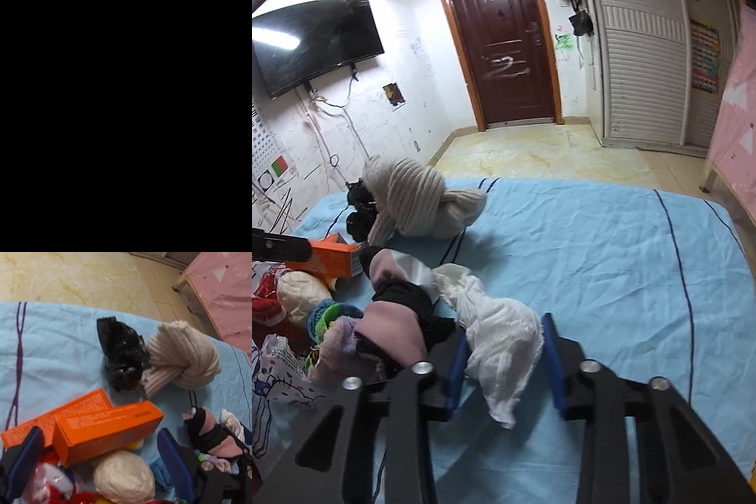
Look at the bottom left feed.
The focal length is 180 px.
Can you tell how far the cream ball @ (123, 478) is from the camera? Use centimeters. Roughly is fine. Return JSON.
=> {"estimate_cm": 10}
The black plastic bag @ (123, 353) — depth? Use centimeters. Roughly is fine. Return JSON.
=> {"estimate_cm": 14}
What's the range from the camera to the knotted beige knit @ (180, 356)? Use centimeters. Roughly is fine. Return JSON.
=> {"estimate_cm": 14}
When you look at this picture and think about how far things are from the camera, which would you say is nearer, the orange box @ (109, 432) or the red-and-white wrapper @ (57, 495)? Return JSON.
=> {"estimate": "red-and-white wrapper"}
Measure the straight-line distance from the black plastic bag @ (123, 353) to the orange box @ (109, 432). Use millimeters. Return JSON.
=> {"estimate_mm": 68}
